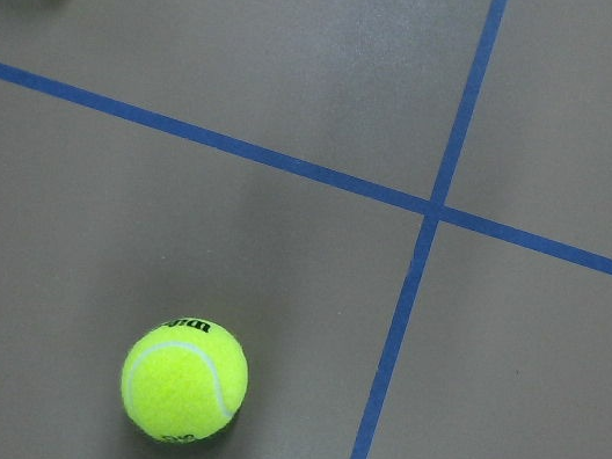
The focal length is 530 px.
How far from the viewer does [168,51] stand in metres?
0.36

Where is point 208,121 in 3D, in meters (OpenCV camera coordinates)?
(-0.065, -0.072, 0.355)

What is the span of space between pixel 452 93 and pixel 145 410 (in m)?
0.27

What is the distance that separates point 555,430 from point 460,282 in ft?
0.37

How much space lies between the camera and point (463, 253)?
0.35 meters

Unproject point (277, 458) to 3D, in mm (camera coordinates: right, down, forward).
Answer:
(-18, 145, 338)

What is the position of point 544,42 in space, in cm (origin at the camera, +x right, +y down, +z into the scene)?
(16.2, -12.8, 36.0)

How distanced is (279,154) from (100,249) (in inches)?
5.16

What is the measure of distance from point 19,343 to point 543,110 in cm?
37.4

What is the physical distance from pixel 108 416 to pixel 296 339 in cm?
12.8

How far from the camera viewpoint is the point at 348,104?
1.168 feet

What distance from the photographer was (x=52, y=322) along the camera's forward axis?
0.34m

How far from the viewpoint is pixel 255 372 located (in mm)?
342

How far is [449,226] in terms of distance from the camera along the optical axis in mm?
350

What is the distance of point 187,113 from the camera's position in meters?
0.35

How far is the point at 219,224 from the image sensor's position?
350mm

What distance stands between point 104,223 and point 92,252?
0.066 ft

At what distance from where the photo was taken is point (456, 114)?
356mm
